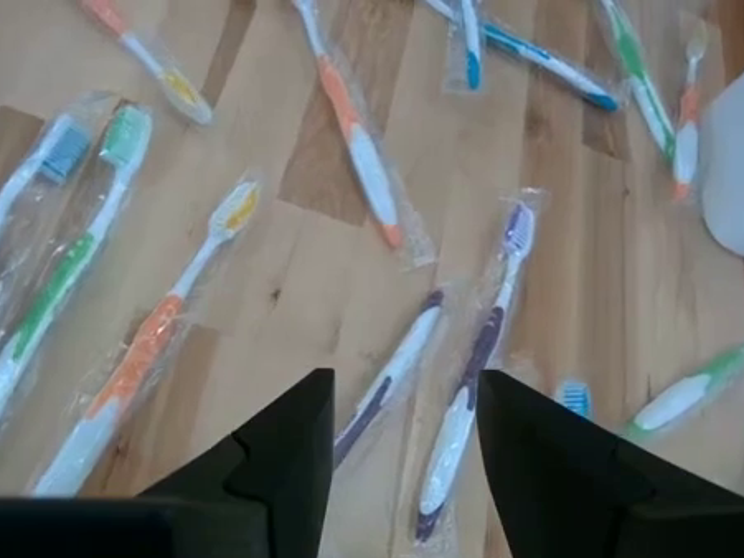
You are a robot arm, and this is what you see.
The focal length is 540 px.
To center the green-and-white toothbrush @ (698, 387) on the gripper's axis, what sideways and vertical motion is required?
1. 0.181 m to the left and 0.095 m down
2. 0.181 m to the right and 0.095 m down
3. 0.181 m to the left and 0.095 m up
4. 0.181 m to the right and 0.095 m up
2. 0.181 m to the right and 0.095 m down
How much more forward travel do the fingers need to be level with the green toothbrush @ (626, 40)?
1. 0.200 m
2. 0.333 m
2. 0.333 m
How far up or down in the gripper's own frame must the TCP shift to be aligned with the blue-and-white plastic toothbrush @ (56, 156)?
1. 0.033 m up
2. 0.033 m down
1. 0.033 m up
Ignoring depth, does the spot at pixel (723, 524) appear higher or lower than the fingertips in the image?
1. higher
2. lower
2. lower
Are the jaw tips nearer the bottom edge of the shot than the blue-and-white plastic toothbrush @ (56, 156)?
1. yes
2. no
1. yes
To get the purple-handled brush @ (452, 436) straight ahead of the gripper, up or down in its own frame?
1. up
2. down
2. down
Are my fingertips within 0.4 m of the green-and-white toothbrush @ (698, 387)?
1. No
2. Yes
2. Yes
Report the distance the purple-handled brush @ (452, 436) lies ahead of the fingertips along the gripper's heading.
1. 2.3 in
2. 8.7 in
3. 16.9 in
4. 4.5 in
4. 4.5 in
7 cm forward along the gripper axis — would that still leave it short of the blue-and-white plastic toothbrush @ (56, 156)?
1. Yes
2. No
1. Yes
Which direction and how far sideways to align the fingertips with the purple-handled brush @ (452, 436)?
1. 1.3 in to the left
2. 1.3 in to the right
2. 1.3 in to the right
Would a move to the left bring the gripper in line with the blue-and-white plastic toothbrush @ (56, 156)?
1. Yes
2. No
1. Yes
